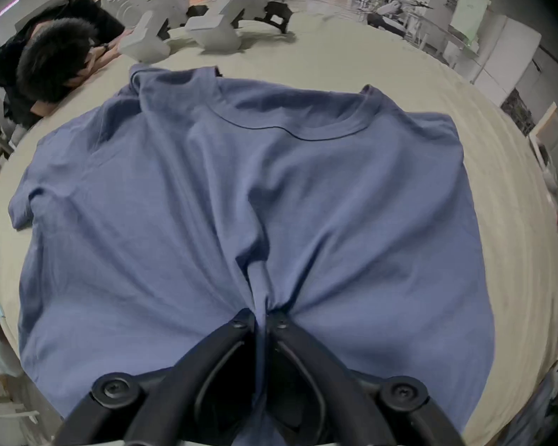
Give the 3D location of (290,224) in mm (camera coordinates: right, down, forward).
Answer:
(8, 1, 134)

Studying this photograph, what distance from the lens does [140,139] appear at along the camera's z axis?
147mm

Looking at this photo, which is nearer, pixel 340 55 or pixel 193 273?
pixel 193 273

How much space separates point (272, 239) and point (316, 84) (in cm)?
20.3

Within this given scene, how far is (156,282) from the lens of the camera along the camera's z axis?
115 mm

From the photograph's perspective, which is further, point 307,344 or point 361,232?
point 361,232

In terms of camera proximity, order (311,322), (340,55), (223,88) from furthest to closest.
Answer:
(340,55) > (223,88) > (311,322)

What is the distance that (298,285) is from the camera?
116mm

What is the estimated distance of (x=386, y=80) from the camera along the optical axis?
0.793 ft

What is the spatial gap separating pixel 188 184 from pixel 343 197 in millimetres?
113

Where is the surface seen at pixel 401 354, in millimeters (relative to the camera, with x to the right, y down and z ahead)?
(89, 92, 106)

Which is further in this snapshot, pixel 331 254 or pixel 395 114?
pixel 395 114

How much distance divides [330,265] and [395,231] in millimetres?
57

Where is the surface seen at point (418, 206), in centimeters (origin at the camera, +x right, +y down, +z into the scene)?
(11.6, -1.3, 14.1)

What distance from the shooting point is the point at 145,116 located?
15.7 centimetres

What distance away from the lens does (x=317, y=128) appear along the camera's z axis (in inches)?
6.46

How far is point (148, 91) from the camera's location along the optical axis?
159 millimetres

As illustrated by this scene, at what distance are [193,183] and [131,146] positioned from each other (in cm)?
8.8

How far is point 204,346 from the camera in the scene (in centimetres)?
6.7

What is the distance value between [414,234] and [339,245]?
65 millimetres

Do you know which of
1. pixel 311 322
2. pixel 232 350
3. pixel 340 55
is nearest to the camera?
pixel 232 350

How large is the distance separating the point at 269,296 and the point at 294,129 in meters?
0.132

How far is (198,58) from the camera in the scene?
0.229m
